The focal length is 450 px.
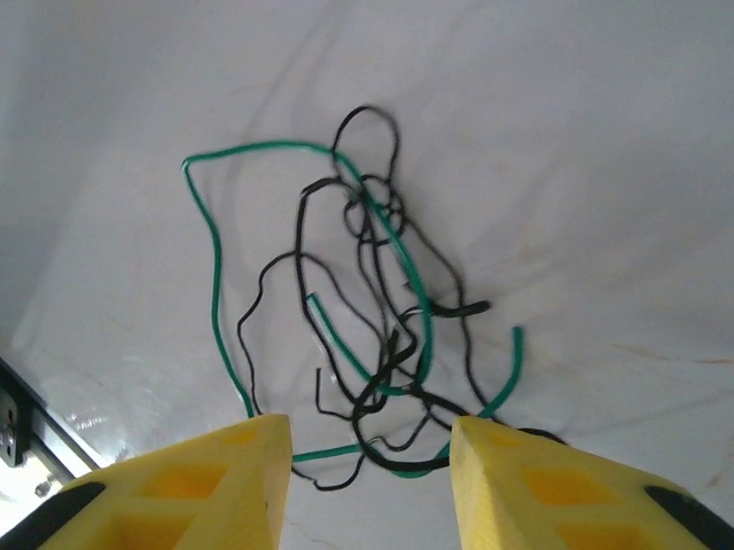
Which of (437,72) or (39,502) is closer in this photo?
(437,72)

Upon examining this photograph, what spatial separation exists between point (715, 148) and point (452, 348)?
3.65 inches

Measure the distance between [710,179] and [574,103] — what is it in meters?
0.04

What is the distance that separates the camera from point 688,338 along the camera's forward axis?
0.12 metres

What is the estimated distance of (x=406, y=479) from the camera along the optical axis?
175mm

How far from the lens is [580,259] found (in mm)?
131

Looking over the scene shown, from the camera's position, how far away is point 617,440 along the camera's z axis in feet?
0.44

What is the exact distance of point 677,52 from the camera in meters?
0.11

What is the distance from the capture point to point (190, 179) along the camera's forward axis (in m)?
0.21

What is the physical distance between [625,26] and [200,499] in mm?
144

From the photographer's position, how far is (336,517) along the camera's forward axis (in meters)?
0.20

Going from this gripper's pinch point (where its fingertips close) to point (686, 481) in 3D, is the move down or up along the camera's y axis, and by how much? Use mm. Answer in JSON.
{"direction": "down", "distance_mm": 25}

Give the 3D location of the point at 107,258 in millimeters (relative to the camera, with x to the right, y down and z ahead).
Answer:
(-146, -9, 254)

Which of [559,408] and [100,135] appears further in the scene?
[100,135]

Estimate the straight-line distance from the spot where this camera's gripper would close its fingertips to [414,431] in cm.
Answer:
8.2

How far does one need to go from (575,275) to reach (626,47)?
0.205ft

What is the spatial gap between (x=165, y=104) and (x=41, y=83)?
0.11 meters

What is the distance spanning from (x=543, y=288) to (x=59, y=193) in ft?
0.92

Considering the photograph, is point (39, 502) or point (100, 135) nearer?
point (100, 135)

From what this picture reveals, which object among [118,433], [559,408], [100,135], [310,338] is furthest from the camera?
[118,433]

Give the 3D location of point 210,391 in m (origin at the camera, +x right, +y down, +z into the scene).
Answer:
(-0.078, 0.059, 0.227)

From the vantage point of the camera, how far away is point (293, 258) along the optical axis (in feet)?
0.61

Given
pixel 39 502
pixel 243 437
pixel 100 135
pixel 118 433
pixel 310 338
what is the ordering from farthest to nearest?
pixel 39 502 > pixel 118 433 > pixel 100 135 > pixel 310 338 > pixel 243 437

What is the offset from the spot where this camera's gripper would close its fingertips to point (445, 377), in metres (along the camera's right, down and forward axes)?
(0.027, 0.003, 0.066)

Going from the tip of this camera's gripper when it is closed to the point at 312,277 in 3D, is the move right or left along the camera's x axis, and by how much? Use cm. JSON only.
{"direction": "left", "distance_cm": 2.2}

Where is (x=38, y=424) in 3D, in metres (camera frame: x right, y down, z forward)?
(-0.246, 0.113, 0.337)

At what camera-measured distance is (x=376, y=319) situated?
170mm
